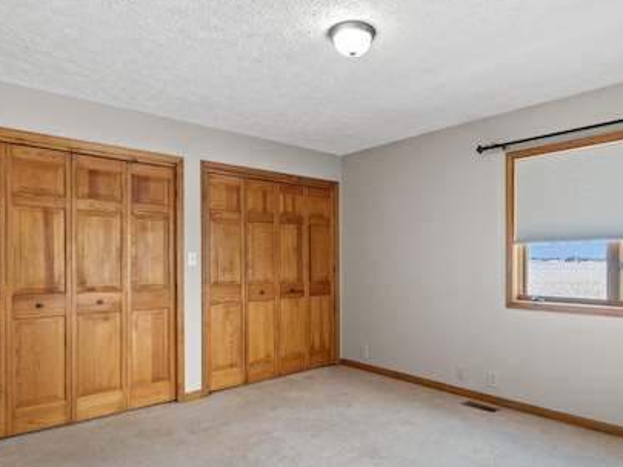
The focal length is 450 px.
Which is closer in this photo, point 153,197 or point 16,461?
point 16,461

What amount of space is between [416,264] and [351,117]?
5.18 ft

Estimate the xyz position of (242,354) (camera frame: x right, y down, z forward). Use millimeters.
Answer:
(-689, 1231, 4555)

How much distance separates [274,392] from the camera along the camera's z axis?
13.9 feet

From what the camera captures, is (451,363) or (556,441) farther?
(451,363)

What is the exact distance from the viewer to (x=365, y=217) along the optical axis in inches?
202

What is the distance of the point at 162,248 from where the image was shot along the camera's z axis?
4.12 metres

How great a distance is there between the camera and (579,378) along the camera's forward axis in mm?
3210

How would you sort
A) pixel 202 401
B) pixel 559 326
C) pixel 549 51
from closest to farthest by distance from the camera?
pixel 549 51 < pixel 559 326 < pixel 202 401

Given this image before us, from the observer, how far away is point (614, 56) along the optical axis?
2749 millimetres

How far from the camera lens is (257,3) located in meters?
2.35

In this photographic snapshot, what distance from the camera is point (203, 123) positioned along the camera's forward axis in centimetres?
433

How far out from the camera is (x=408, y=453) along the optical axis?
2.80 metres

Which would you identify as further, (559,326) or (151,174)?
(151,174)

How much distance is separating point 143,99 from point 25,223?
1274 millimetres

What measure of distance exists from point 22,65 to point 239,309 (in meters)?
2.59

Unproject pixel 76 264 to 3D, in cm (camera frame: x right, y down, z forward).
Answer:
(-182, 26, 368)

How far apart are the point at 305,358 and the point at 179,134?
8.80ft

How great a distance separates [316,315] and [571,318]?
2.73 meters

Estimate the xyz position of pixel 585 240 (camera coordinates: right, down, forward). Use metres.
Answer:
(2.09, 0.06, 3.29)

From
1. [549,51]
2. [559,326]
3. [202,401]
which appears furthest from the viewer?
[202,401]

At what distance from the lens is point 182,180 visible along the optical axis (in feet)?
13.8

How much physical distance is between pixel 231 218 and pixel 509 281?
8.76ft
